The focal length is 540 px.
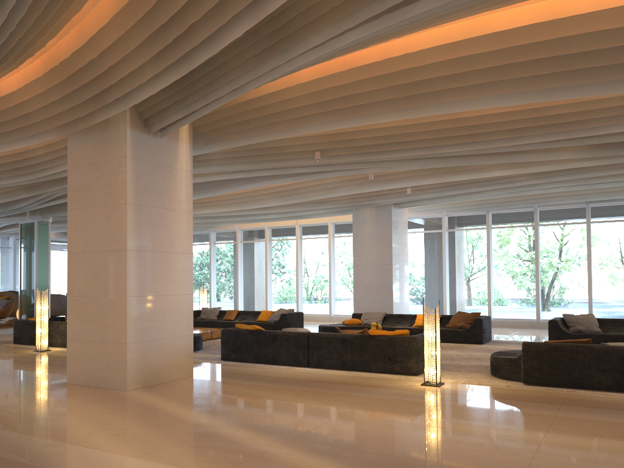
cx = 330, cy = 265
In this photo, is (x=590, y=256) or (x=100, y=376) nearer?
(x=100, y=376)

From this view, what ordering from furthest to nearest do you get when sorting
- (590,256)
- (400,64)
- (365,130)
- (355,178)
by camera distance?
(590,256), (355,178), (365,130), (400,64)

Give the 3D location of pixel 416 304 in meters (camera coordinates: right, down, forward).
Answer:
(2.81, 1.28, 17.69)

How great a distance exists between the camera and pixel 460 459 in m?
4.30

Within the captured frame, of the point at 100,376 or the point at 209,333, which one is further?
the point at 209,333

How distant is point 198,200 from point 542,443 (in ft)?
42.0

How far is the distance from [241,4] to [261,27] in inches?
34.5

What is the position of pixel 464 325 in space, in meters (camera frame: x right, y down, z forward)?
(3.01, 1.35, 12.19)

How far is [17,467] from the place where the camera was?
423 cm

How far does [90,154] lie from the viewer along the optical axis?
761cm

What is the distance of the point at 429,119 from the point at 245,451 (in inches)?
224

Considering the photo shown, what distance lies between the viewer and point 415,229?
17.8m

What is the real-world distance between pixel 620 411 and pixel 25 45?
740cm

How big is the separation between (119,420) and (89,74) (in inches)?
153

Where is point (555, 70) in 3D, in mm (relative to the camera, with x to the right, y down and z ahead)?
(2434, -2110, 5852)

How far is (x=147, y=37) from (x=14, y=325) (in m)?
10.0

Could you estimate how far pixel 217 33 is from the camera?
486 centimetres

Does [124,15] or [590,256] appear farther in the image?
[590,256]

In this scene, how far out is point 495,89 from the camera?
6308 millimetres

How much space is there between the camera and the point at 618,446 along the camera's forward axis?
4588mm

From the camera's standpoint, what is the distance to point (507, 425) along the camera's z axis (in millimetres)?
5297

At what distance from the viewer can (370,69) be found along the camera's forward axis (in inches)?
251

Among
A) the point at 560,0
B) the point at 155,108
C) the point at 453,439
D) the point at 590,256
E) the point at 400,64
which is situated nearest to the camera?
the point at 453,439
